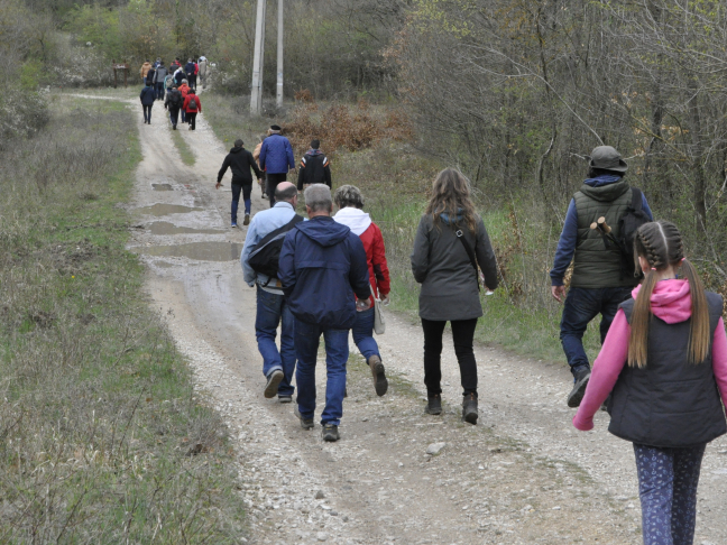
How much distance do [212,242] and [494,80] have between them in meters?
6.60

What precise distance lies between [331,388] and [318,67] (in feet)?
201

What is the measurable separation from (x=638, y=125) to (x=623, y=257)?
12.3 metres

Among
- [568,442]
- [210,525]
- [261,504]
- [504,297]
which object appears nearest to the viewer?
[210,525]

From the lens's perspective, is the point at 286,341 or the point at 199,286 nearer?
the point at 286,341

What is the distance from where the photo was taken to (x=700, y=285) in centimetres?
640

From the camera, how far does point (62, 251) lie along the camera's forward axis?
89.4ft

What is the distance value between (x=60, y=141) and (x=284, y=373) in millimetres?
37897

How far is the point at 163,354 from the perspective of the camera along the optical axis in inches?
656

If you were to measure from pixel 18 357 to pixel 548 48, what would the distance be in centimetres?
1526

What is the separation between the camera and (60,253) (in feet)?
88.1

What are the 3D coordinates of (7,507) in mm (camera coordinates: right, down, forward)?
(-1777, 1173, 8142)

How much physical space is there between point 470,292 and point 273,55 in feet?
210

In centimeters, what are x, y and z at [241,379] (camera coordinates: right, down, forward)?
(-120, 106, 1614)

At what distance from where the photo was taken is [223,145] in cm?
5675

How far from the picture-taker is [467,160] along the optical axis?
39.9 metres

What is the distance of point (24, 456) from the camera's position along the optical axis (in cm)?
967

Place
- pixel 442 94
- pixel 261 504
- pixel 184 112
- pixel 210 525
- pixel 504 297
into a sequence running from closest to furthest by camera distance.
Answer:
1. pixel 210 525
2. pixel 261 504
3. pixel 504 297
4. pixel 442 94
5. pixel 184 112

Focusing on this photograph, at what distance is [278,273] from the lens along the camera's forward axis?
12.1m

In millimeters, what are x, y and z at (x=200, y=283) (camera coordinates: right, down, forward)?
(-2575, 168, 25754)

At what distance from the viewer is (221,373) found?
16.5 metres

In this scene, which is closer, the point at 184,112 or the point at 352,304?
the point at 352,304

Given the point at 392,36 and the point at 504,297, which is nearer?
the point at 504,297
